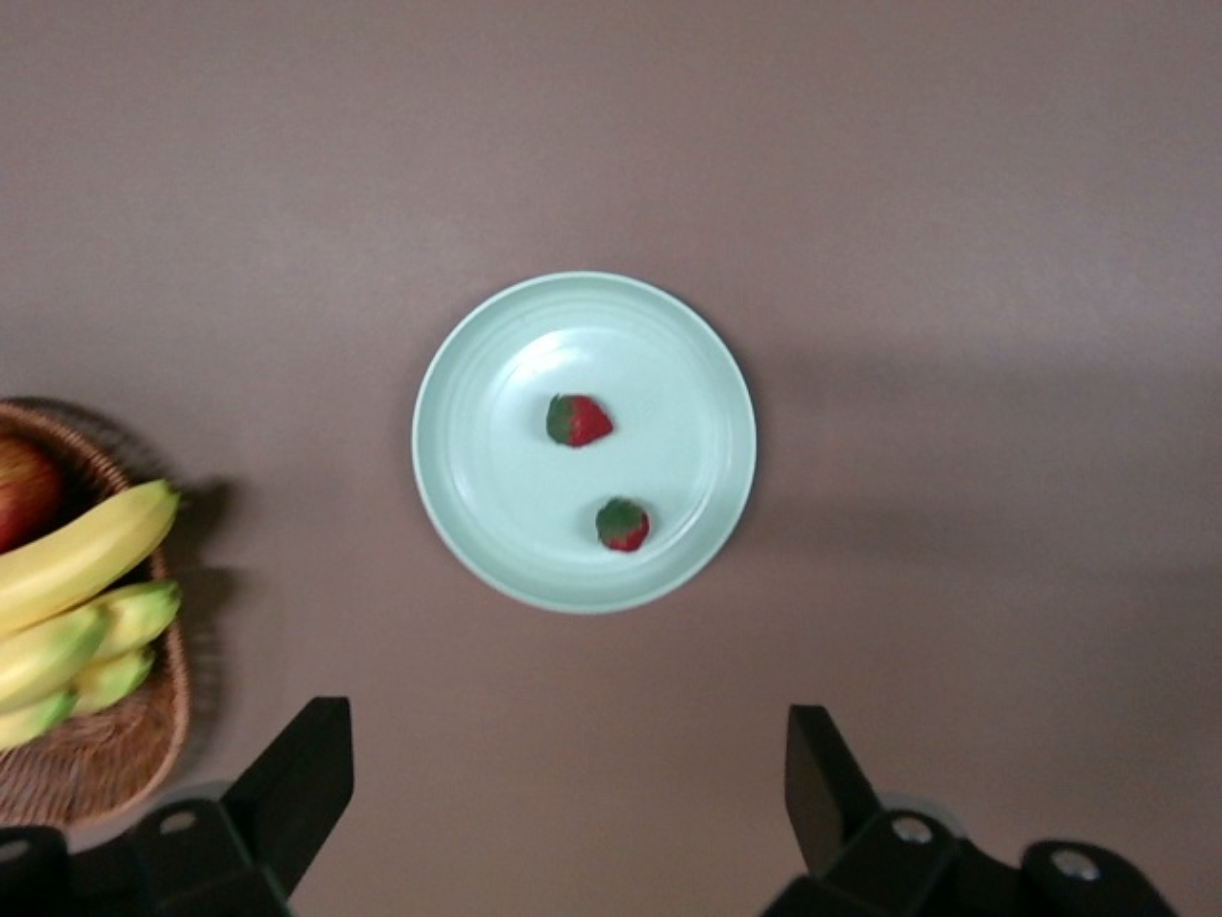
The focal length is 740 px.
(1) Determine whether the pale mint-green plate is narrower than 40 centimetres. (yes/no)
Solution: Yes.
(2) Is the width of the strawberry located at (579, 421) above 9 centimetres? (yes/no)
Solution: No.
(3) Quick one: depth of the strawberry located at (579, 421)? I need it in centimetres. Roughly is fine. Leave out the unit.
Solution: 42
